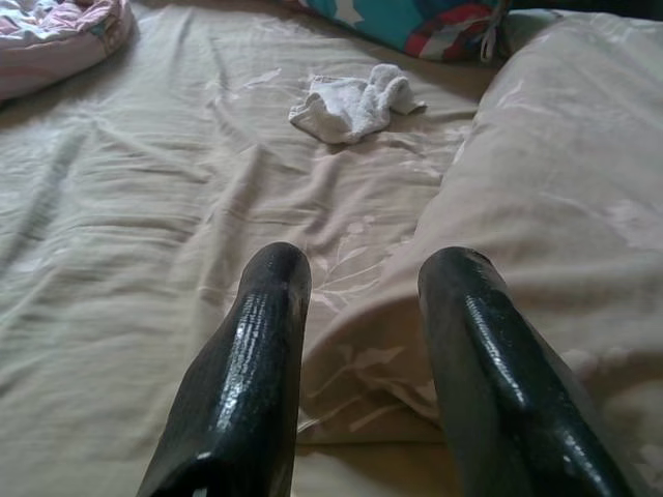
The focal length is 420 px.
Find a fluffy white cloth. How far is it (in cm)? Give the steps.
Position in the image: (352, 103)
Opposite edges: (299, 128), (403, 75)
Span in pixels = sqrt((403 - 299)^2 + (128 - 75)^2) = 117 px
Physical span ≈ 14.2 cm
Distance = focal length * physical span / span in pixels = 420 * 14.2 / 117 = 51.0 cm
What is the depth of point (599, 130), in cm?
31.5
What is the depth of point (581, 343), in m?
0.19
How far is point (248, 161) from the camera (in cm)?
43.0
